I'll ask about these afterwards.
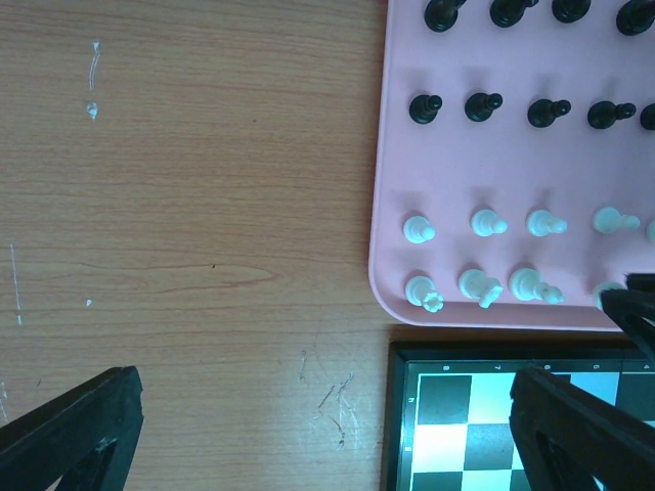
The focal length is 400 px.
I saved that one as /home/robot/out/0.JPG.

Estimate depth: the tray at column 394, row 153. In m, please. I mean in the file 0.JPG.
0.227 m

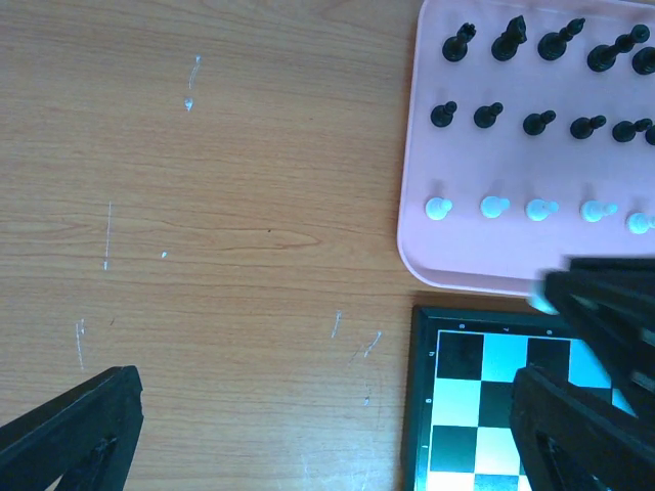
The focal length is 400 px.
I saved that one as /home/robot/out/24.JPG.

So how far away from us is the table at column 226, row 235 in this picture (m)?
0.280 m

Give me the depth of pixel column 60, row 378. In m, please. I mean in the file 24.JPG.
0.270 m

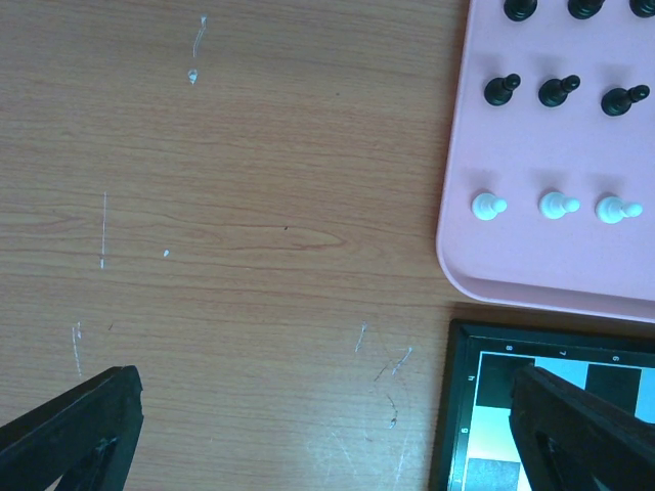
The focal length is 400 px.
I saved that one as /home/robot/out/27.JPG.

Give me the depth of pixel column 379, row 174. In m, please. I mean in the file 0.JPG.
0.222 m

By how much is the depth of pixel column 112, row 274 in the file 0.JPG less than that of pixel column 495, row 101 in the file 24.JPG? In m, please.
0.043 m

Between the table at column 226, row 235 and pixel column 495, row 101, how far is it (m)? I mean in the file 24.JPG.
0.206 m

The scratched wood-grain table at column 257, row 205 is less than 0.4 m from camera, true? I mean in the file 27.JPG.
yes

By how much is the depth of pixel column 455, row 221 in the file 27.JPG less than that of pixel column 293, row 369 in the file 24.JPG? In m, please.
0.042 m

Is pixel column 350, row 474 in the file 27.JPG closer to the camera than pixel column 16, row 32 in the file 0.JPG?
no

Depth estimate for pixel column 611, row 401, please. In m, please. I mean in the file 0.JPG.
0.247 m

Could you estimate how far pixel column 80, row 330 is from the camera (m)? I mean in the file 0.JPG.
0.231 m

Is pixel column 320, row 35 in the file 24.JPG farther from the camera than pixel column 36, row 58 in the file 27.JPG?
yes

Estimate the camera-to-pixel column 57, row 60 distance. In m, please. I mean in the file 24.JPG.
0.275 m

